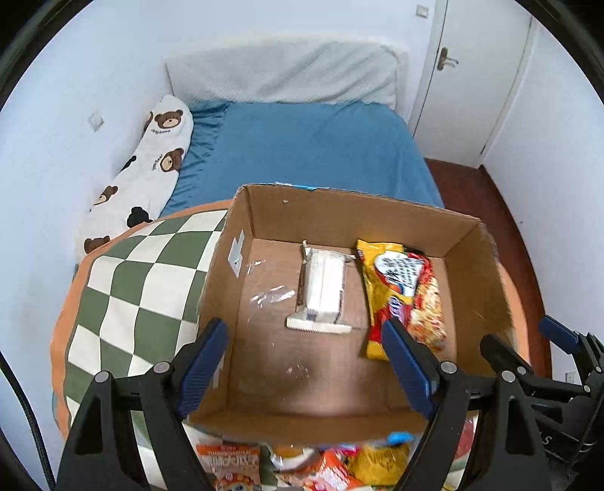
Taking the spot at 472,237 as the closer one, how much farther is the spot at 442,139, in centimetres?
124.8
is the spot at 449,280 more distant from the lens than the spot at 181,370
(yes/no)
yes
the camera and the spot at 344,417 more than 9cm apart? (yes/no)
yes
